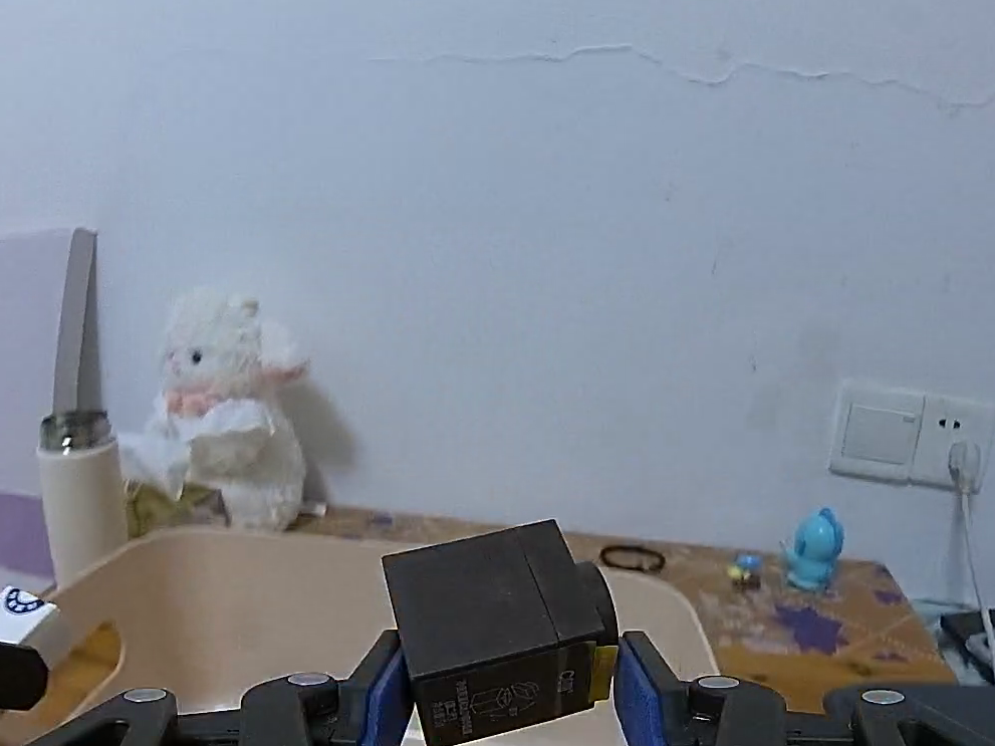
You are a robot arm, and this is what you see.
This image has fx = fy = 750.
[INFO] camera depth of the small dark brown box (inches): 5
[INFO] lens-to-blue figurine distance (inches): 24
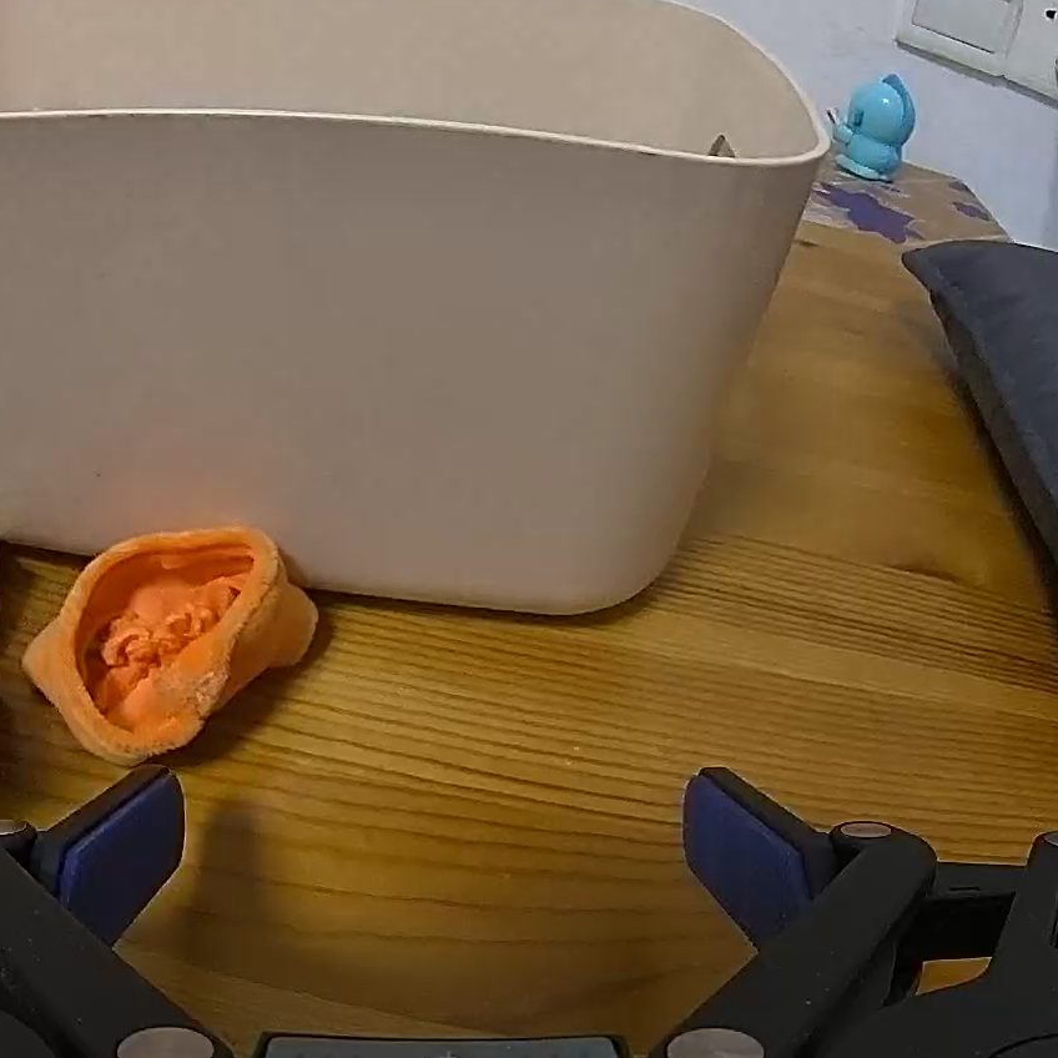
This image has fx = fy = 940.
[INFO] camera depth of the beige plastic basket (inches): 6
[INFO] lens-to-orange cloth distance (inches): 7
